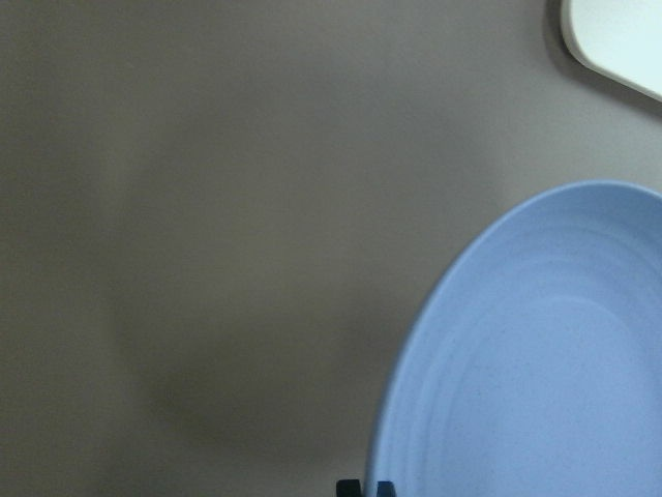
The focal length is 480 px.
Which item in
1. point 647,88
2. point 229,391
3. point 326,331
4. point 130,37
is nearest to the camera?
point 130,37

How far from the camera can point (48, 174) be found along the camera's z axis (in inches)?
7.86

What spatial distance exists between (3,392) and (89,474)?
2.03 inches

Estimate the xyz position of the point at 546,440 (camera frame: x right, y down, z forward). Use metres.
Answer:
(0.091, 0.080, 0.203)

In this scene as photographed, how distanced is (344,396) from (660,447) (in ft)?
0.511

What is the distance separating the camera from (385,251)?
10.70 inches

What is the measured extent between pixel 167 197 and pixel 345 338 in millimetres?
119

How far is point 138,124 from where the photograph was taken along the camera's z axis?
0.213 m

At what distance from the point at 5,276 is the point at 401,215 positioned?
193 millimetres

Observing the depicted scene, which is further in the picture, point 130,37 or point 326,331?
point 326,331

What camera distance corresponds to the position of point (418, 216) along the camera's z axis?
11.02 inches

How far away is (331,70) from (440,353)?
0.155 metres

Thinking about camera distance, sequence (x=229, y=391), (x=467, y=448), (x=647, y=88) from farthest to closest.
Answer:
(x=647, y=88) → (x=229, y=391) → (x=467, y=448)

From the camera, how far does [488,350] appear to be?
194 millimetres

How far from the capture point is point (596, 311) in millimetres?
218

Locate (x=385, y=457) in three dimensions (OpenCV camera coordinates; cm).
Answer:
(1.8, 6.7, 15.8)

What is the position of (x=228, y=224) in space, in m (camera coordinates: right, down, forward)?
(-0.050, -0.013, 0.233)

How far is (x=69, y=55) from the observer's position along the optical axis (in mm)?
200

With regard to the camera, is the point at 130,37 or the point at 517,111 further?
the point at 517,111

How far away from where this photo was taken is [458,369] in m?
0.187

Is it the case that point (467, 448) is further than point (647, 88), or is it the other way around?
point (647, 88)

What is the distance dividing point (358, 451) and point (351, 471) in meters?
0.012

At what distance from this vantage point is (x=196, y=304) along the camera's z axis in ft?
0.750
